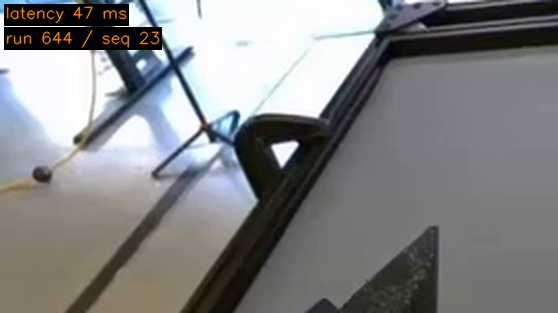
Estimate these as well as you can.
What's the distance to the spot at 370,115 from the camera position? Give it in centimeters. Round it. 56 cm
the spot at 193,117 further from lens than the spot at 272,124 yep
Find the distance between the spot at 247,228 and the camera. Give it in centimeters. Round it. 47 cm
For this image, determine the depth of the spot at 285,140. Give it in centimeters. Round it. 54 cm
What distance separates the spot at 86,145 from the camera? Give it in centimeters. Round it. 283 cm
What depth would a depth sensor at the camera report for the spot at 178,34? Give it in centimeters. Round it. 356 cm
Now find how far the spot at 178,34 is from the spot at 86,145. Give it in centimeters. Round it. 95 cm
